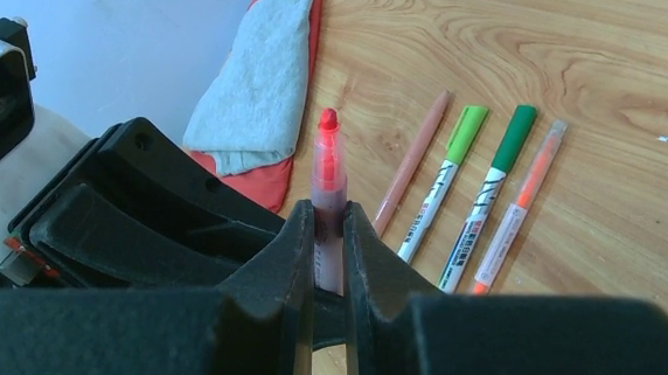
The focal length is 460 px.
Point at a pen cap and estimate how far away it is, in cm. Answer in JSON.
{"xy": [471, 119], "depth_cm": 29.6}
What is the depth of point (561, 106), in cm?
26.4
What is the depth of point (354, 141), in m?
0.395
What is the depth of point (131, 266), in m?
0.148
